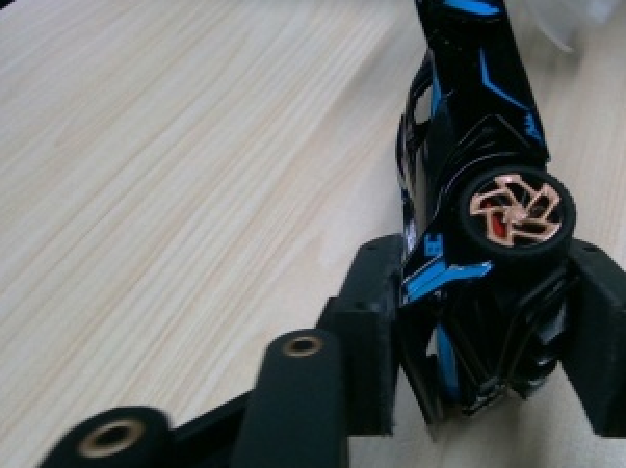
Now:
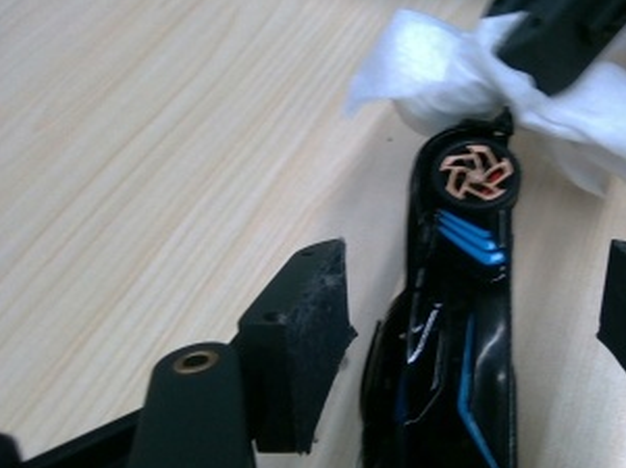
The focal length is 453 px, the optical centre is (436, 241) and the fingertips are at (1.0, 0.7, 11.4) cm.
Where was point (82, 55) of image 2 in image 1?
[104, 78]
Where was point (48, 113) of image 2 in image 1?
[69, 129]
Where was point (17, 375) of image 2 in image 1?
[22, 369]
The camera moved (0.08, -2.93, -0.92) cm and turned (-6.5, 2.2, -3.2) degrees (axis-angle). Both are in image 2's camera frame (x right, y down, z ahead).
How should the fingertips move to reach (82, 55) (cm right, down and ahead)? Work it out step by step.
Same point in image 1: (104, 78)
Lens distortion: small
Without the rotation = (104, 78) rotated by (6.5, -2.2, 3.2) degrees = (70, -10)
Parallax in y = -10 - 55 = -65 px
Pixels from centre = -10 - 241 = -251 px
Depth = (focal length × move down - pixels from centre × move ahead) / parallax = (453 × (-2.93) - (-251) × (-0.92)) / (-65) = (-1327.29 - 230.92) / (-65) = -1558.21 / (-65) = 24.0 cm
Right of the camera ≈ -19.0 cm
Down from the camera ≈ -10.0 cm
Offset = (right, down, depth) - fingertips = (-19.0, -10.0, 24.0) - (1.0, 0.7, 11.4) = (-20.0, -10.7, 12.6) cm
Would the fingertips close on that exact spot? no
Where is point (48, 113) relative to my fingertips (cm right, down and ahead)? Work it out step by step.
Same point in image 1: (69, 129)
Lens distortion: small
Without the rotation = (69, 129) rotated by (6.5, -2.2, 3.2) degrees = (33, 45)
Parallax in y = 45 - 113 = -68 px
Pixels from centre = 45 - 241 = -196 px
Depth = (focal length × move down - pixels from centre × move ahead) / parallax = (453 × (-2.93) - (-196) × (-0.92)) / (-68) = (-1327.29 - 180.32) / (-68) = -1507.61 / (-68) = 22.2 cm
Right of the camera ≈ -19.2 cm
Down from the camera ≈ -6.4 cm
Offset = (right, down, depth) - fingertips = (-19.2, -6.4, 22.2) - (1.0, 0.7, 11.4) = (-20.2, -7.1, 10.8) cm
Would the fingertips close on that exact spot? no
